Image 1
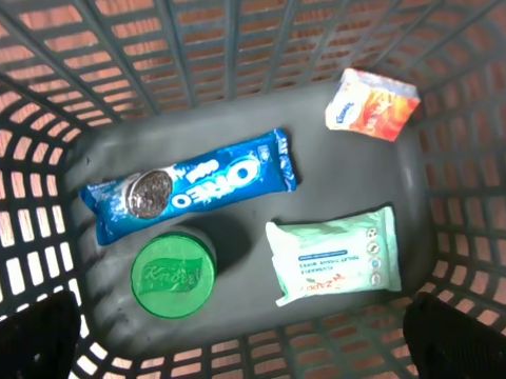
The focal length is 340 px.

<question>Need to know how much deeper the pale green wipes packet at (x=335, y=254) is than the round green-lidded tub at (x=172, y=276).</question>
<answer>74 millimetres</answer>
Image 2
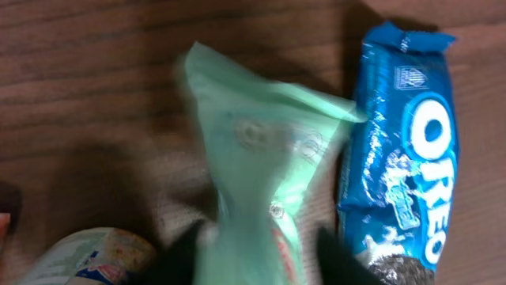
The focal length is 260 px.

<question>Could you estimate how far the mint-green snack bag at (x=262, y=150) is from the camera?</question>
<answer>129 millimetres</answer>
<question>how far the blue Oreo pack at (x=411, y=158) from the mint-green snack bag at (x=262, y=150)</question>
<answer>75 millimetres</answer>
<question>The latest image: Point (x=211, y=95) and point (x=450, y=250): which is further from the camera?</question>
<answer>Point (x=450, y=250)</answer>
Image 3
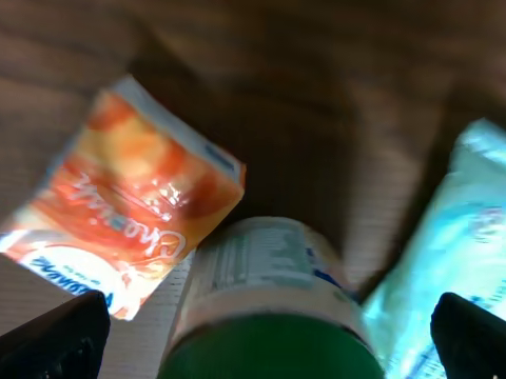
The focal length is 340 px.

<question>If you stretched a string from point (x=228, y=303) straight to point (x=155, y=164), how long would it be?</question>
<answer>48 millimetres</answer>
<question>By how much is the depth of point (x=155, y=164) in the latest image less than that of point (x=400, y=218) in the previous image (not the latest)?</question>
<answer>26 millimetres</answer>
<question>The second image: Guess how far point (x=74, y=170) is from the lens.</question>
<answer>134 millimetres</answer>
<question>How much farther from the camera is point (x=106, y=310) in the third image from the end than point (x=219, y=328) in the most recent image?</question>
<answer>248 millimetres</answer>
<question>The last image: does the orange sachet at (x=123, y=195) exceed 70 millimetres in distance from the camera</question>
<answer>Yes</answer>
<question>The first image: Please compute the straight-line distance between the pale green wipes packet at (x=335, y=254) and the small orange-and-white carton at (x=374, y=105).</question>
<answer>148 millimetres</answer>
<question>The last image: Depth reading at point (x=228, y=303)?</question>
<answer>94 millimetres</answer>
